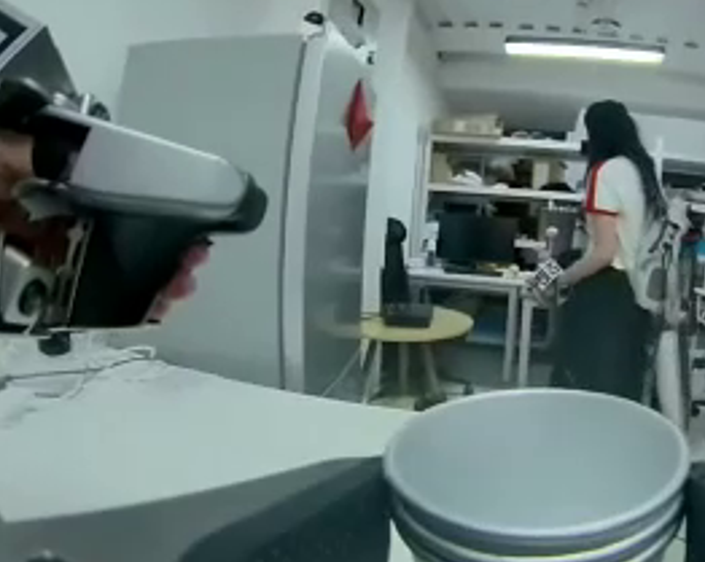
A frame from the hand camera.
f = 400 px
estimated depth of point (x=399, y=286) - 2.8 m
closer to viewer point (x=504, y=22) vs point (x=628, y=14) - Point (x=628, y=14)
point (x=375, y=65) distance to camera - 2.0 m
